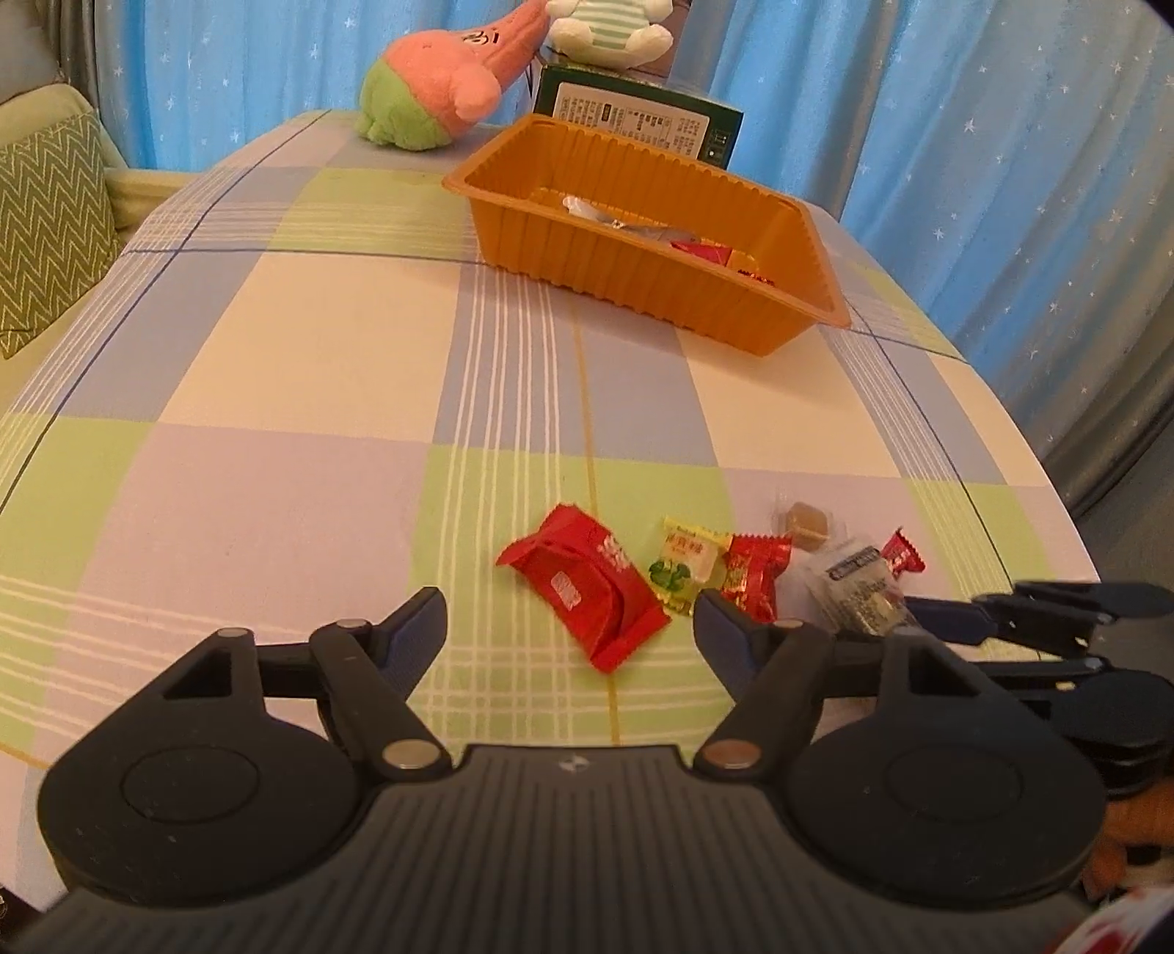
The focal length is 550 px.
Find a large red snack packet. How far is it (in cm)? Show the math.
Pixel: (588, 588)
Endpoints: (536, 530), (643, 644)
Size in the image = sqrt((643 - 536)^2 + (644 - 530)^2) = 156 px
Physical size: about 6.0 cm
Depth = focal length * physical size / size in the image = 550 * 6.0 / 156 = 21.2 cm
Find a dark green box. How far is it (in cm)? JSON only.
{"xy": [638, 117], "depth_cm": 44.6}
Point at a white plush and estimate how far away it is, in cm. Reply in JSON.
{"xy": [608, 28], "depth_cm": 39.6}
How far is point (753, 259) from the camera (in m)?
0.467
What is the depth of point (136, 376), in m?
0.230
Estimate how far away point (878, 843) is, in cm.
4.0
